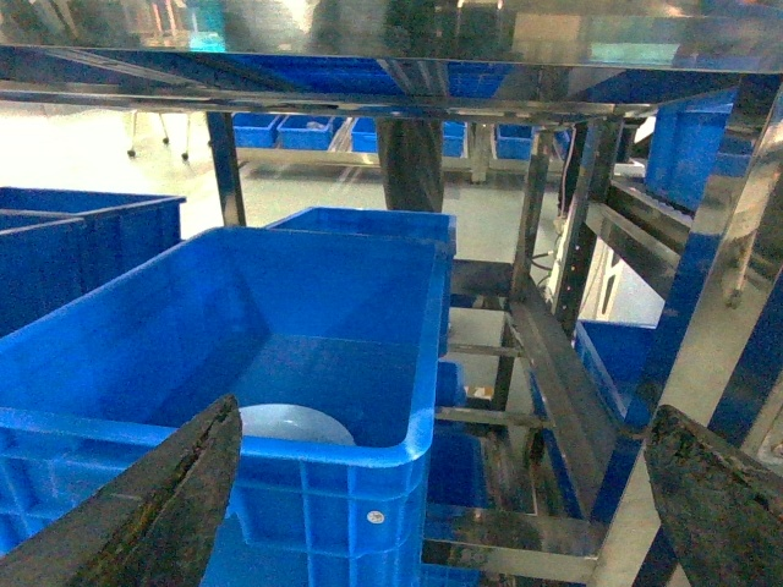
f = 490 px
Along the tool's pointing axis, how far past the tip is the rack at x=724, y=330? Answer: ~16.7 cm.
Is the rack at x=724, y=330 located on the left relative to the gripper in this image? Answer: Nope.
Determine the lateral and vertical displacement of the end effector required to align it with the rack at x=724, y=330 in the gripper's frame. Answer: Right 18.0 cm / down 8.6 cm.
